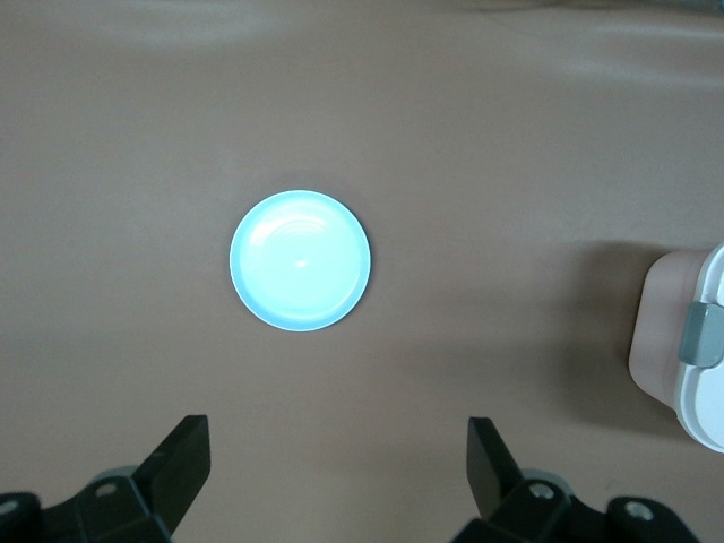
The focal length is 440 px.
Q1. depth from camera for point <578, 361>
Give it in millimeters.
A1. Roughly 599 millimeters.

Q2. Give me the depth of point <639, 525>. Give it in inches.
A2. Its depth is about 3.6 inches.

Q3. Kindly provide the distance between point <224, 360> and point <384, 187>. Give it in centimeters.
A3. Close to 32.1 centimeters.

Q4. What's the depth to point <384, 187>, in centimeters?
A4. Point <384, 187> sits about 58.8 centimeters away.

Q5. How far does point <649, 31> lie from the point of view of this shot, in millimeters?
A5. Point <649, 31> sits about 574 millimeters away.

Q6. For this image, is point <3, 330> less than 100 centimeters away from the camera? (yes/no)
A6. yes

